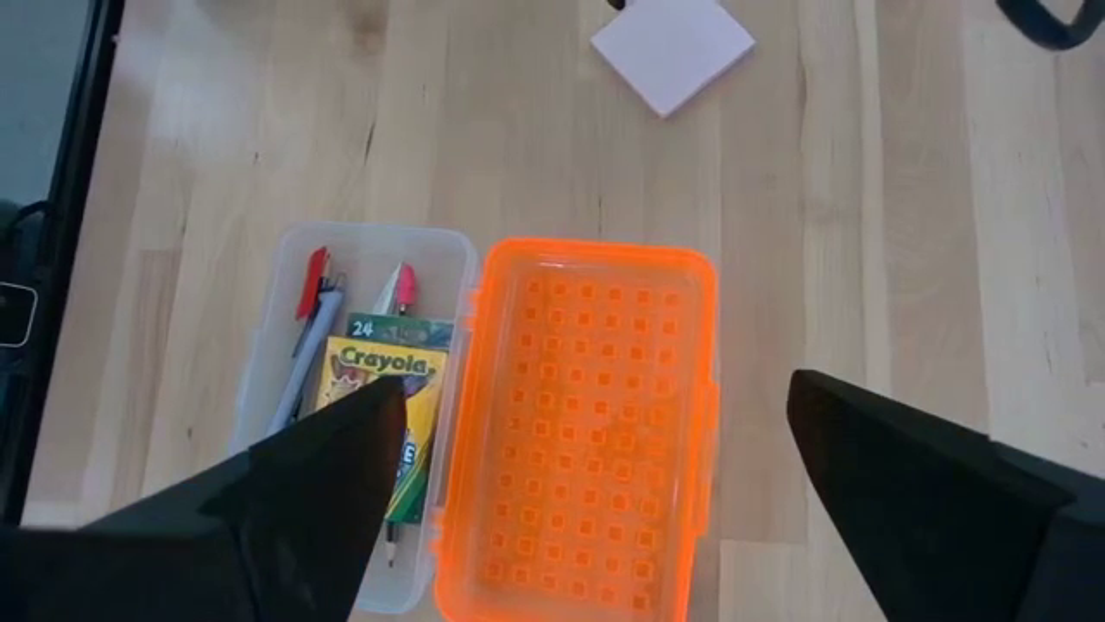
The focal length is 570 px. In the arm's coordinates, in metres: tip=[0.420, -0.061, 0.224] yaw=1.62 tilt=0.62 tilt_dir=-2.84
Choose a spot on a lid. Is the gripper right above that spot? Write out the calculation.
Lid: at (587, 427)
Spot straight below the gripper: (636, 437)
Offset right in the picture ≈ -0.029 m
Offset up in the picture ≈ 0.005 m
Picture right, in the arm's axes = (cos(yaw), sin(yaw)) = (cos(1.62), sin(1.62)) = (-0.049, 0.999)
Picture up, in the arm's axes = (-sin(yaw), cos(yaw)) = (-0.999, -0.049)
Move = offset right × picture right + offset up × picture up = -0.029 × (-0.049, 0.999) + 0.005 × (-0.999, -0.049) = (-0.004, -0.029) m
Target = tip + move = (0.420, -0.061) + (-0.004, -0.029) = (0.416, -0.090) m
Distance to move = √((-0.004)² + (-0.029)²) = 0.029 m
Lined up (within 0.02 m)? 0.029 ≥ 0.02, so no
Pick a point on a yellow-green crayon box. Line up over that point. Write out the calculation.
Yellow-green crayon box: at (420, 384)
Spot straight below the gripper: (636, 437)
Offset right in the picture ≈ -0.120 m
Offset up in the picture ≈ 0.028 m
Picture right, in the arm's axes = (cos(yaw), sin(yaw)) = (cos(1.62), sin(1.62)) = (-0.049, 0.999)
Picture up, in the arm's axes = (-sin(yaw), cos(yaw)) = (-0.999, -0.049)
Move = offset right × picture right + offset up × picture up = -0.120 × (-0.049, 0.999) + 0.028 × (-0.999, -0.049) = (-0.022, -0.121) m
Target = tip + move = (0.420, -0.061) + (-0.022, -0.121) = (0.398, -0.182) m
Distance to move = √((-0.022)² + (-0.121)²) = 0.123 m
Already lined up (within 0.02 m)? 0.123 ≥ 0.02, so no
